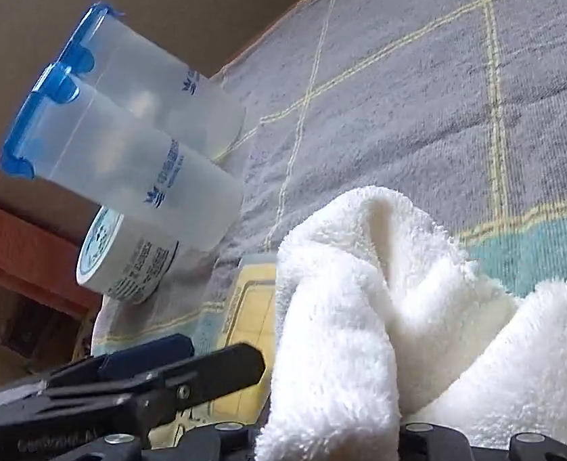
Give the depth of point (x=406, y=52) relative to the camera. I need it in cm. Tell me briefly.
It's roughly 29.1 centimeters from the lens.
For this image, is the camera closer to point (x=394, y=76) or not, when compared with point (x=114, y=415)?
No.
Estimate how far from the lens point (x=105, y=187) is. I need it in cm. Tell me briefly.
Roughly 31.9 centimeters.
Report the depth value at point (x=10, y=57). I need it in cm. Tell me briefly.
Depth: 86.1 centimeters.
